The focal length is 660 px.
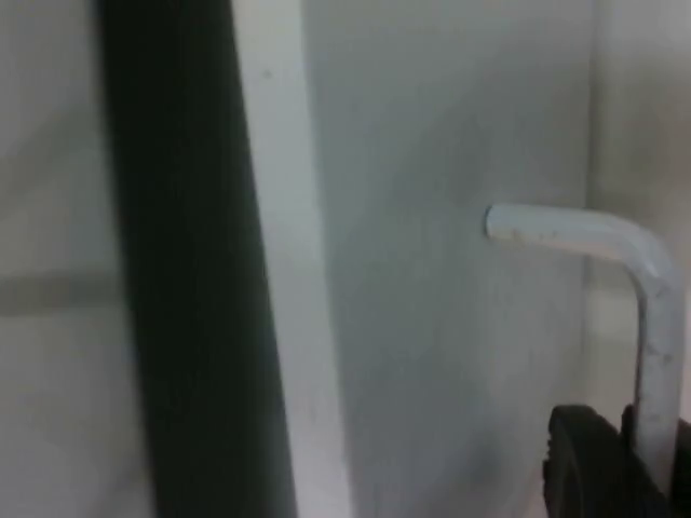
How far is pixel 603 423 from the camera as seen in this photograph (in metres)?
0.108

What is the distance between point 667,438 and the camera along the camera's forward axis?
0.339 ft

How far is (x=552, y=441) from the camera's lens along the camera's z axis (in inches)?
4.58

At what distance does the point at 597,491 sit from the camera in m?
0.088

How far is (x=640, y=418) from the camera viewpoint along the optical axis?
0.106m

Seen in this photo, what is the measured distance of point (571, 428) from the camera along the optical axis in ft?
0.349
